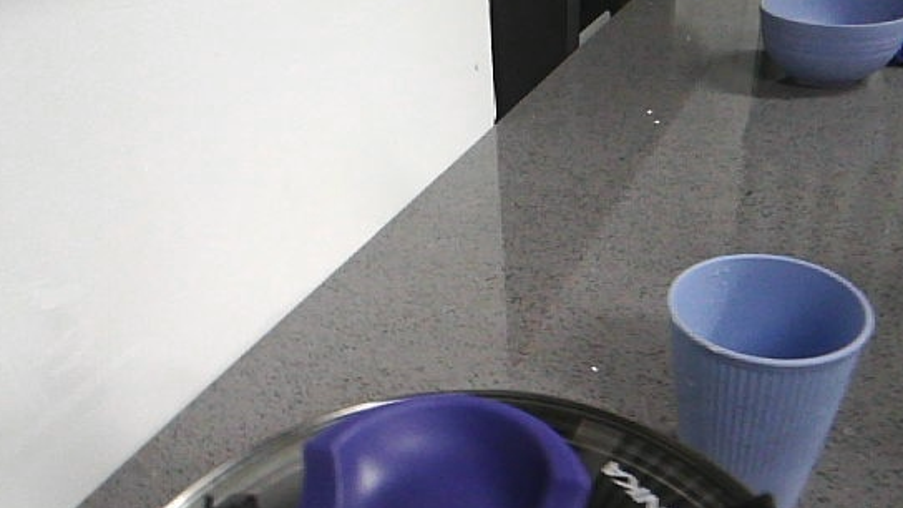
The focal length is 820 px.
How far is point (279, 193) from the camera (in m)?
0.519
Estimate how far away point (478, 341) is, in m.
0.514
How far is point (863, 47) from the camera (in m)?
0.771
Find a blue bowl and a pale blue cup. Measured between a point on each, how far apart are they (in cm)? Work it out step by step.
Blue bowl: at (830, 34), depth ≈ 76.6 cm
Pale blue cup: at (771, 331), depth ≈ 39.2 cm
Difference across the image ≈ 32.6 cm
Depth difference = 76.6 - 39.2 = 37.4 cm
Distance = sqrt(difference across the image^2 + depth difference^2) = sqrt(32.6^2 + 37.4^2) = 49.6 cm
